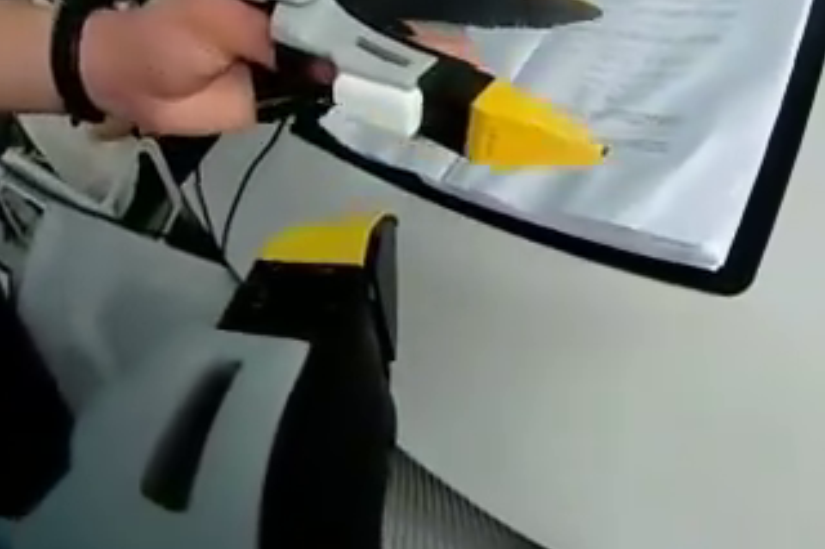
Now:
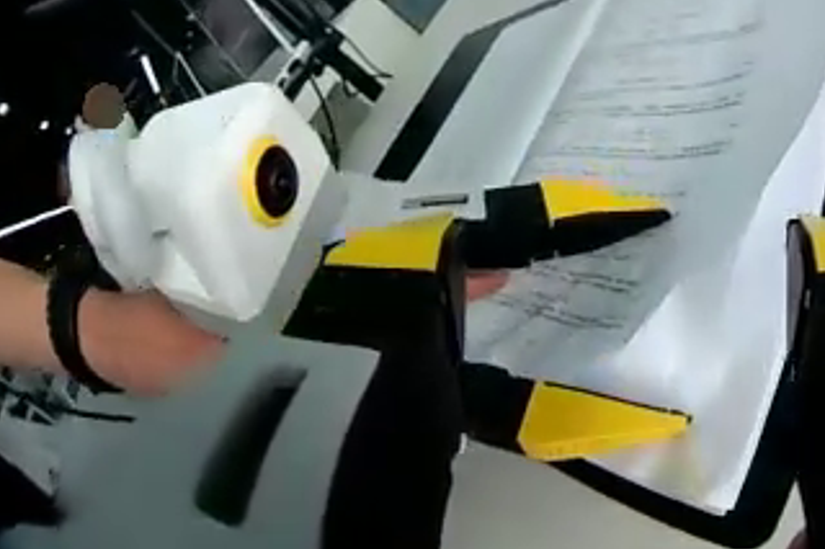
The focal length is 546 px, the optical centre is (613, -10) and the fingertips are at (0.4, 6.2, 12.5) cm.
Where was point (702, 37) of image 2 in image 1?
out of view
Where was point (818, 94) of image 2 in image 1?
[784, 43]
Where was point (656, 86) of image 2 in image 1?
out of view
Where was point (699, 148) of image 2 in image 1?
[700, 40]
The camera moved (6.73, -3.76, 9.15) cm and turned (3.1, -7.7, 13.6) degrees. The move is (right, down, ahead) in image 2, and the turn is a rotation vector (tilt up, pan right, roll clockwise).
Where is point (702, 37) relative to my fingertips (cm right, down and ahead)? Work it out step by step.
Same point in image 1: out of view, so can't triangulate
Depth: about 27.6 cm
Right of the camera = (x - centre x) * depth / focal length = (702 - 613) * 27.6 / 546 = 4.5 cm
Down from the camera = (y - centre y) * depth / focal length = (37 - (-10)) * 27.6 / 546 = 2.4 cm
Offset = (right, down, depth) - fingertips = (4.5, 2.4, 27.6) - (0.4, 6.2, 12.5) = (4.1, -3.8, 15.1) cm
Would the fingertips close on that exact spot? no
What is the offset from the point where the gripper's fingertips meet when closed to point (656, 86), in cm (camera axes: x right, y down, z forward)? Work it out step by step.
Same point in image 1: out of view, so can't triangulate
Depth: about 27.1 cm
Right of the camera = (x - centre x) * depth / focal length = (656 - 613) * 27.1 / 546 = 2.1 cm
Down from the camera = (y - centre y) * depth / focal length = (86 - (-10)) * 27.1 / 546 = 4.8 cm
Offset = (right, down, depth) - fingertips = (2.1, 4.8, 27.1) - (0.4, 6.2, 12.5) = (1.7, -1.4, 14.6) cm
Would the fingertips close on that exact spot? no
